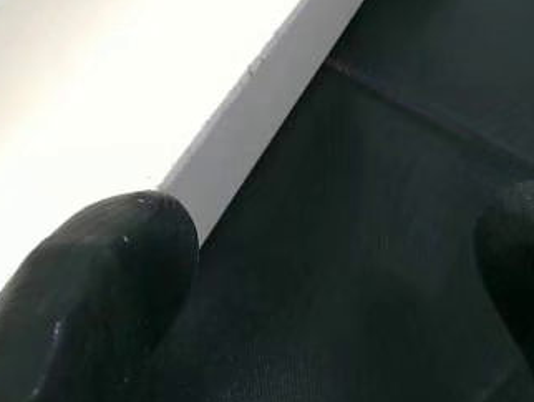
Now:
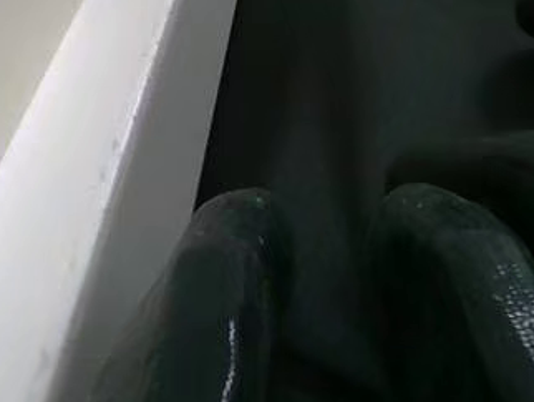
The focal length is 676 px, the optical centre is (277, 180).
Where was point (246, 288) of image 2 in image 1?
on the gripper
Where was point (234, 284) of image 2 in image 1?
on the gripper
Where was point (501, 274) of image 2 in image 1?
on the gripper
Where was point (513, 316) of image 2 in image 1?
on the gripper
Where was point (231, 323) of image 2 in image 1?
on the gripper
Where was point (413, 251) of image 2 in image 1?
on the gripper
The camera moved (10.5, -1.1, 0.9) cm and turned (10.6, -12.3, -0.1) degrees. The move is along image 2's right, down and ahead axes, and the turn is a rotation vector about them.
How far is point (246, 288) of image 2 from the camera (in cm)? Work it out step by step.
Match in image 1: it moves with the camera, so can't triangulate
Depth ≈ 6.9 cm
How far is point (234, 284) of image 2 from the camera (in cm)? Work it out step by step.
Match in image 1: it moves with the camera, so can't triangulate
Depth ≈ 6.8 cm
